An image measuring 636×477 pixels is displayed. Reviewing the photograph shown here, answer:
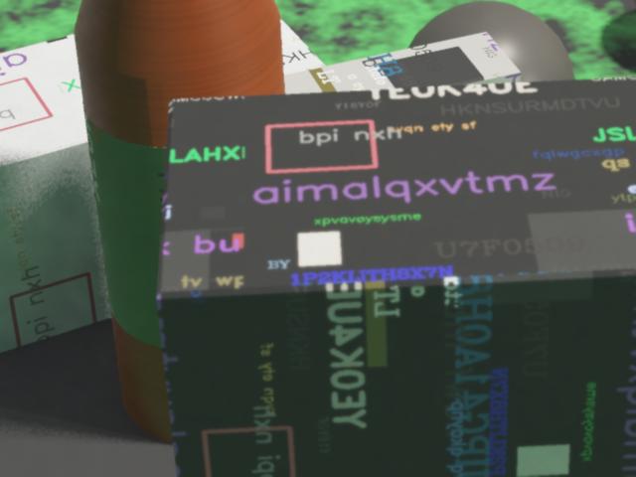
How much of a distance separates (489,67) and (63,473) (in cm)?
19.3

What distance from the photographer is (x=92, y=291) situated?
655mm

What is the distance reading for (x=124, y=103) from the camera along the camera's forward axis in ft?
1.761

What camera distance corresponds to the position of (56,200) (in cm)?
62.8

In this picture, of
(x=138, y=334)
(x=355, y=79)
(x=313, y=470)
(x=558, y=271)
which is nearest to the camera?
(x=558, y=271)

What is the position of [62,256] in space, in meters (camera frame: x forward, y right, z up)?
(0.641, -0.086, -0.006)

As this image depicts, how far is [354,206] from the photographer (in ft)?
1.057

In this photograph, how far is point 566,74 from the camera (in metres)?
0.695

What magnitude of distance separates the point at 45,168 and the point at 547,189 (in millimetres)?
322

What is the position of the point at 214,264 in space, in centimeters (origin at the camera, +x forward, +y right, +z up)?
(31.1, -1.7, -0.4)

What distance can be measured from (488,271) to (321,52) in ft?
1.662

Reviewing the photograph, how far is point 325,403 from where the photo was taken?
31.9 centimetres

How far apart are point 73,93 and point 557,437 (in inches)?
13.83

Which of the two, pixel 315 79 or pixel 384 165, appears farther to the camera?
pixel 315 79

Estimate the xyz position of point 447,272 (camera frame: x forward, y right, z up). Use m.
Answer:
(0.306, 0.021, -0.006)

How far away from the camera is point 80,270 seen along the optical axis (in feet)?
2.125

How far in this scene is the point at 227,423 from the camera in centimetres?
32.1

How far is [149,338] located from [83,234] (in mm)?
67

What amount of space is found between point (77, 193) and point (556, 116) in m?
0.313

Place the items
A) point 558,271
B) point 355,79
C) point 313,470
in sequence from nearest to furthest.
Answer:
point 558,271
point 313,470
point 355,79

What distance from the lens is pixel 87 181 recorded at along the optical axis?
2.064 feet

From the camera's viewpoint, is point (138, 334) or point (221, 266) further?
point (138, 334)
